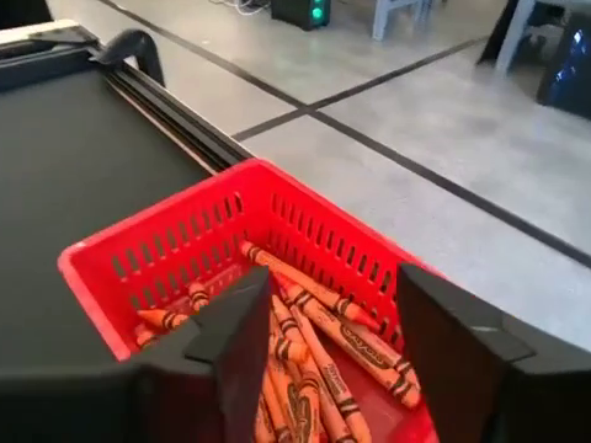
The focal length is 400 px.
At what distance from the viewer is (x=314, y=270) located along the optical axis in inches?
8.72

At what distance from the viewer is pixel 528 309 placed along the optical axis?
3.984ft

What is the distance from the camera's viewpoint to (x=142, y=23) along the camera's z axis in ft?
9.590

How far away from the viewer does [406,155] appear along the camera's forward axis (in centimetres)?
180.9

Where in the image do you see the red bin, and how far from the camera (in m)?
(170,251), 0.204 m

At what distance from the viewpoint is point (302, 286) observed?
21.2cm

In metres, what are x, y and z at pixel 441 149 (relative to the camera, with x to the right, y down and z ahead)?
(0.682, -0.336, 1.866)

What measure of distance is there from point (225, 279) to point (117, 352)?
9.6 centimetres

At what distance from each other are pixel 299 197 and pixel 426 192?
149.6 centimetres

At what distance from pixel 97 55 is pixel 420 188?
1.413m

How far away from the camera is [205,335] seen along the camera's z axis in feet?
0.230

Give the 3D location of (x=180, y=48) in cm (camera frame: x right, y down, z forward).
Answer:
(-75.8, -114.1, 263.1)

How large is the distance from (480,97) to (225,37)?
1721 millimetres

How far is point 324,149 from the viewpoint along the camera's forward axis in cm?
180.8

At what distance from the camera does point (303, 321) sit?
19.7 centimetres

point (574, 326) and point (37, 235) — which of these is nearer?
point (37, 235)

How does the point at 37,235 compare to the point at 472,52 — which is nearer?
the point at 37,235

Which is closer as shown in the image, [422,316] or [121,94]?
[422,316]
